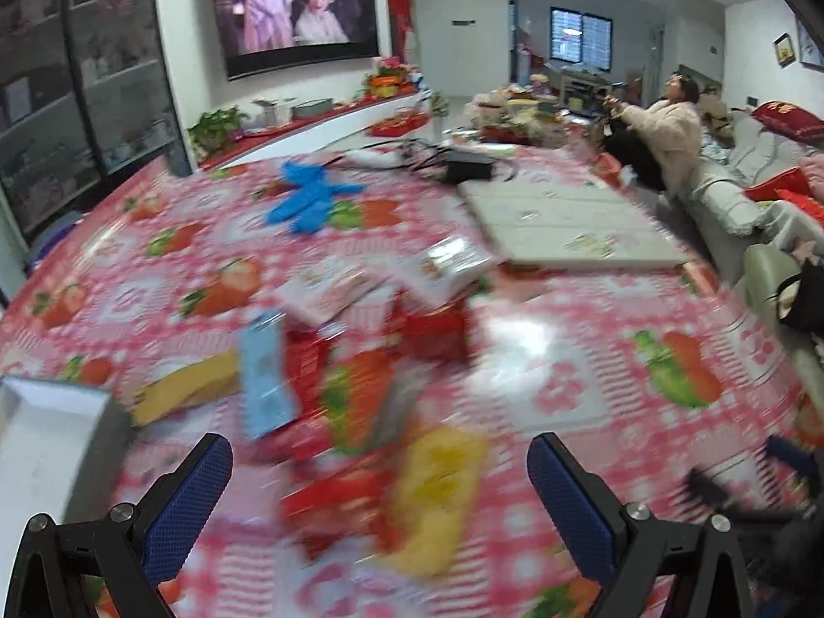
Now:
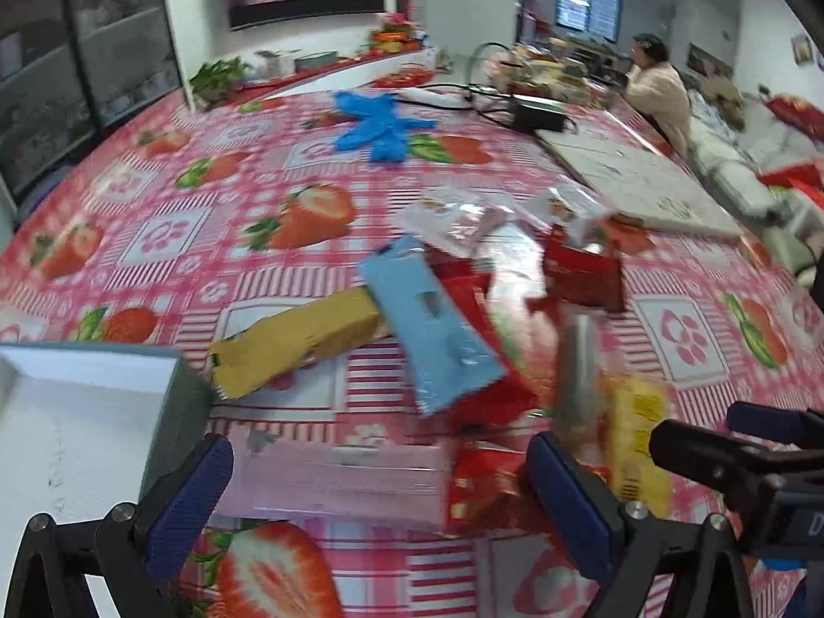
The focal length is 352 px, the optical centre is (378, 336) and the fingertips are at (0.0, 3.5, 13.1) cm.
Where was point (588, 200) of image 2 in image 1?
[468, 255]
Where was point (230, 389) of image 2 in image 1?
[140, 421]
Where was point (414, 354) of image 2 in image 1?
[247, 402]
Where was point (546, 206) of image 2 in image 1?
[418, 267]
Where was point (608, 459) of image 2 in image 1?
[391, 500]
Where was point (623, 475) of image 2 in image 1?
[397, 517]
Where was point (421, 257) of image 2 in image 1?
[276, 326]
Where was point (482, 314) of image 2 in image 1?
[308, 373]
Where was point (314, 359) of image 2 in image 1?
[196, 401]
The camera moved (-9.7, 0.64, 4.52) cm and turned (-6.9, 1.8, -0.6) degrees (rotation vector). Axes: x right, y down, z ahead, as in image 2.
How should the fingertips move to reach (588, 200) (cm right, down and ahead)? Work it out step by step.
Same point in image 1: (468, 255)
Lens distortion: too large to triangulate
Depth ≈ 22.4 cm
Right of the camera ≈ 16.4 cm
Down from the camera ≈ -10.6 cm
Offset = (right, down, depth) - fingertips = (16.4, -10.6, 22.4) - (0.0, 3.5, 13.1) = (16.4, -14.1, 9.3) cm
Between the fingers? no
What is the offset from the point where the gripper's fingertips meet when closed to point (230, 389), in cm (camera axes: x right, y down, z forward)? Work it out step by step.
Same point in image 1: (140, 421)
Lens distortion: too large to triangulate
Depth ≈ 14.4 cm
Right of the camera ≈ -6.5 cm
Down from the camera ≈ 2.4 cm
Offset = (right, down, depth) - fingertips = (-6.5, 2.4, 14.4) - (0.0, 3.5, 13.1) = (-6.5, -1.1, 1.3) cm
Between the fingers? no
